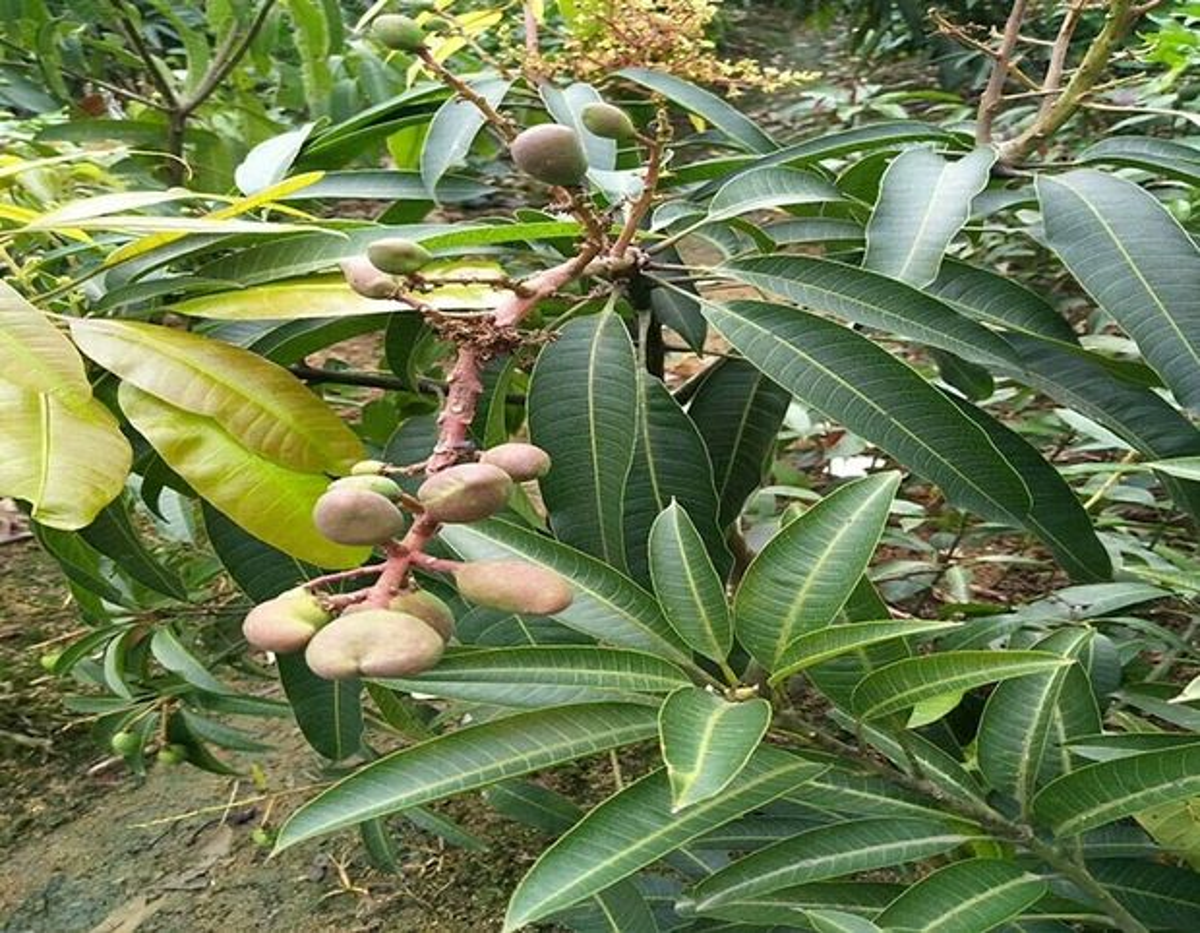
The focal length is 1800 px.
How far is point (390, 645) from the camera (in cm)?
69.2
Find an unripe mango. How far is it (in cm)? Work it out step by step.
Location: (374, 645)
Endpoints: (304, 651), (442, 641)
Size in the image = √((442 − 304)² + (651 − 641)²) = 138 px
True size ≈ 5.3 cm
Distance from the camera = focal length × true size ÷ size in the image = 1800 × 5.3 ÷ 138 = 69.1 cm
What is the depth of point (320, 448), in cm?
99.1
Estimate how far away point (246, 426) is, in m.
0.977
